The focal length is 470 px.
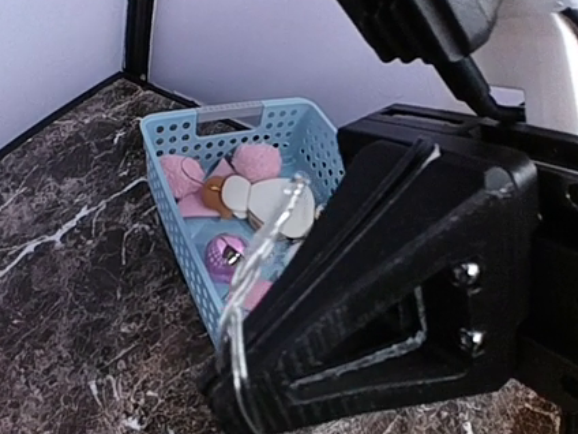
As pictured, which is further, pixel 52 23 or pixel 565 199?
pixel 52 23

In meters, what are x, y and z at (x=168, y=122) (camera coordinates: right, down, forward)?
(-0.128, -0.100, 0.478)

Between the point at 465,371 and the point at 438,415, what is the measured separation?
1.084 ft

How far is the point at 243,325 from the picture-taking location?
10.3 centimetres

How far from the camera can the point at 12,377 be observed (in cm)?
33.0

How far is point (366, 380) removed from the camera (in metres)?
0.109

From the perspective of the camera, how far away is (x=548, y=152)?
10.1 centimetres

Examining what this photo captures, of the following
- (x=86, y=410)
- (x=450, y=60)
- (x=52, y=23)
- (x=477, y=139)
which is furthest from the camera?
(x=52, y=23)

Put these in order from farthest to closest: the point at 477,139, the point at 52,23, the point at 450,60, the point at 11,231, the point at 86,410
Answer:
the point at 52,23, the point at 11,231, the point at 86,410, the point at 477,139, the point at 450,60

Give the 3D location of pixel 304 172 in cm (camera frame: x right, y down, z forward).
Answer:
(1.9, -5.4, 56.6)

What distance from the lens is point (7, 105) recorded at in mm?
506

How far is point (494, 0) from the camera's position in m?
0.083

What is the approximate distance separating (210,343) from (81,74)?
1.470 ft

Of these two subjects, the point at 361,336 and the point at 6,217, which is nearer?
the point at 361,336

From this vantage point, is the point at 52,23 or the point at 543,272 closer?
the point at 543,272

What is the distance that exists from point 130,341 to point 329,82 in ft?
1.357

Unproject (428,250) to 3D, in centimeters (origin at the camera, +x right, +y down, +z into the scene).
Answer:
(2.9, 0.7, 9.4)

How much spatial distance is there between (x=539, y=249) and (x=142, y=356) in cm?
35.1

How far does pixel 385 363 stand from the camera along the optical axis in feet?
0.374

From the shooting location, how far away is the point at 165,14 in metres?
0.651

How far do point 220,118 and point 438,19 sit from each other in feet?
1.457

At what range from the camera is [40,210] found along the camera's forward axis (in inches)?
17.88

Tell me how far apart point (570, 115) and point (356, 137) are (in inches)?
2.48
